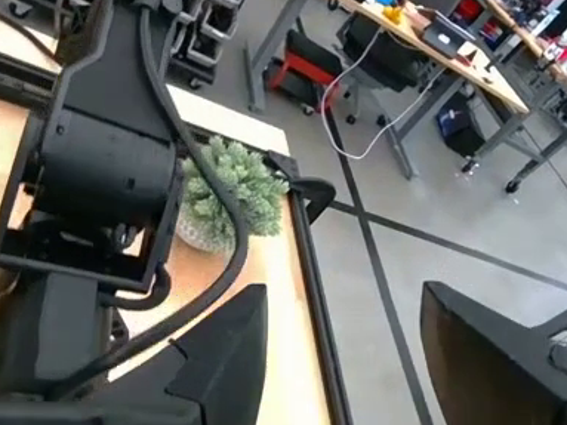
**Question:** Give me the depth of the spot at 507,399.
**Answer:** 2.7 in.

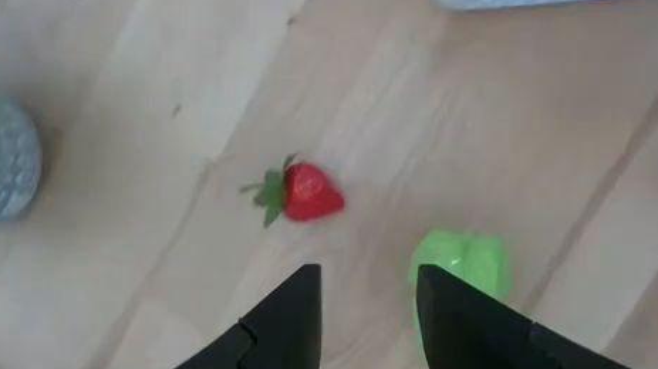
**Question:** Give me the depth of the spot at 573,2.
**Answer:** 9.4 in.

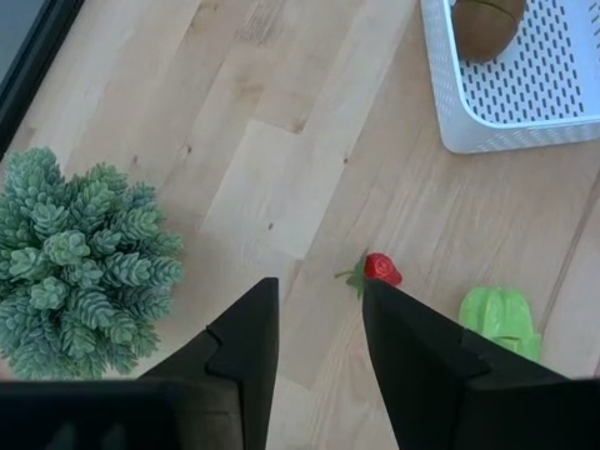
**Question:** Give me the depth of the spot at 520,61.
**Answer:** 13.4 in.

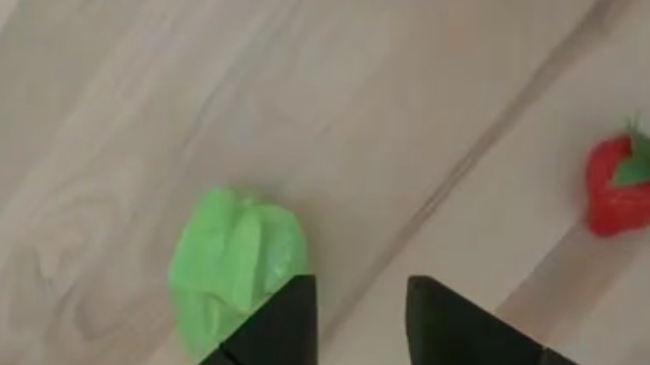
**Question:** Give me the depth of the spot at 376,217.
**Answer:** 8.8 in.

